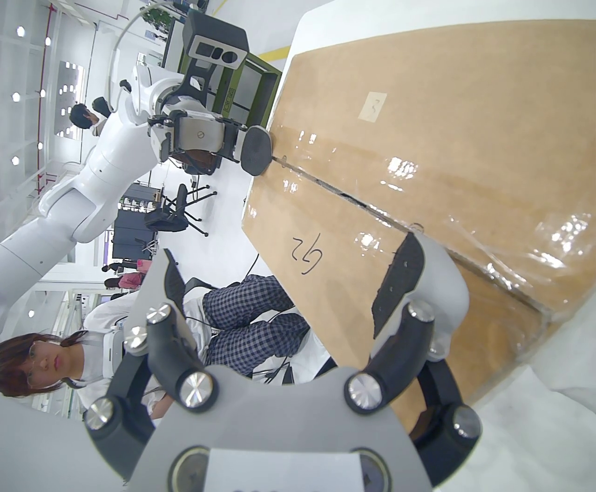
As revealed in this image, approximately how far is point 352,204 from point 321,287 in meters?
0.077

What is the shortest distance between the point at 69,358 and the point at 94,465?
0.674 m

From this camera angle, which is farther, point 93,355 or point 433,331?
point 93,355

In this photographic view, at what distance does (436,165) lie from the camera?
12.4 cm

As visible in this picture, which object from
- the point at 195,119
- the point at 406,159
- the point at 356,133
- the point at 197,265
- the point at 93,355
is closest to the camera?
the point at 406,159

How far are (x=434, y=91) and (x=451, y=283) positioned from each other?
0.121m

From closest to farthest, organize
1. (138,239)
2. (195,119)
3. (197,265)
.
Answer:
(195,119)
(197,265)
(138,239)

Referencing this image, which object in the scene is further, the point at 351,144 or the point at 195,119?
the point at 195,119

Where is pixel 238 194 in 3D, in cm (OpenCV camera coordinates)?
(-51.6, -45.0, 229.7)

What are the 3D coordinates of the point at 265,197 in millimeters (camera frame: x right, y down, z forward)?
(-30, -53, 292)

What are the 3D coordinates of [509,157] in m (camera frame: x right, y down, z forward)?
(0.106, -0.038, 0.096)

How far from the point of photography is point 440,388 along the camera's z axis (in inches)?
2.64

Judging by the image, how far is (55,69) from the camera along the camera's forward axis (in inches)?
166.91

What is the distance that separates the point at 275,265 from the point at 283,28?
253.9 centimetres

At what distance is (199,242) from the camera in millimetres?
3151

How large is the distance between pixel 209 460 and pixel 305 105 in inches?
10.60

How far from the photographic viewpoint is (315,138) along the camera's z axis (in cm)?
21.5

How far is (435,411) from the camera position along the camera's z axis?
0.210 feet

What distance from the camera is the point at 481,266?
103mm

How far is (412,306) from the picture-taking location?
71mm

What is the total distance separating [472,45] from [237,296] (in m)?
0.910

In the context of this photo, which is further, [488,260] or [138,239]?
[138,239]

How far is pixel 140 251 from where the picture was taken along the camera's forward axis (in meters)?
4.583
